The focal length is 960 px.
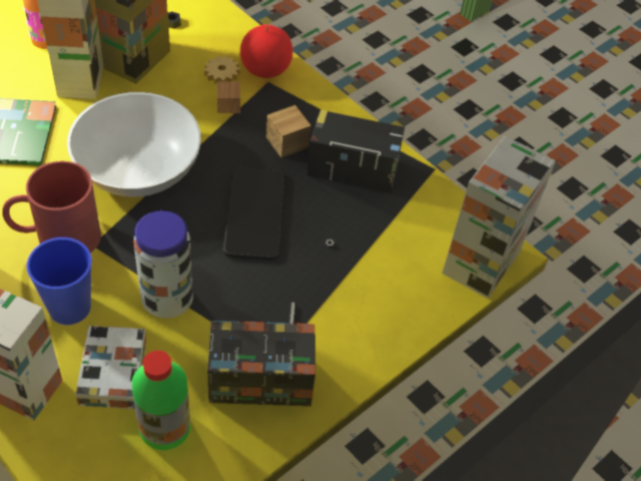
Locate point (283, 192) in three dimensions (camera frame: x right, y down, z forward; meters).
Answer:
(-0.051, -0.066, 1.331)

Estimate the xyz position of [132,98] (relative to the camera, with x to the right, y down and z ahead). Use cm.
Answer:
(-26.9, -20.3, 136.2)

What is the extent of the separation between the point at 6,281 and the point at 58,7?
38.0cm

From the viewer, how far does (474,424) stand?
1907 mm

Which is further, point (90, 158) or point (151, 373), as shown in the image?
point (90, 158)

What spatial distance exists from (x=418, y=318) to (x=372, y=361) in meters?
0.090

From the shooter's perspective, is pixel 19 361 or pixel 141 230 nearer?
pixel 19 361

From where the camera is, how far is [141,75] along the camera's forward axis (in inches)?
57.29

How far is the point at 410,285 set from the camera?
49.59 inches

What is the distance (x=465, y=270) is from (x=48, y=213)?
1.740 feet

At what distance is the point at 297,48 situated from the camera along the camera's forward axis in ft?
8.372

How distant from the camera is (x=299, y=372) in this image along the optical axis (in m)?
1.080

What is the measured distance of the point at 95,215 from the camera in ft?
4.016

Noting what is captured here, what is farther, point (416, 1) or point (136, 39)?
point (416, 1)

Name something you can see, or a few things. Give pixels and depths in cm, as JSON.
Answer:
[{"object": "mug", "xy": [57, 193], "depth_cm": 125.1}, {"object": "bottle", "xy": [161, 402], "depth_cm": 100.9}, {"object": "block", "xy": [287, 131], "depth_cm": 135.0}]

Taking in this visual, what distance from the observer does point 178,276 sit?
1134 mm

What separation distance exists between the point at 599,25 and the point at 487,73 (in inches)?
15.79

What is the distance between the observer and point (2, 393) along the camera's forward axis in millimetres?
1078
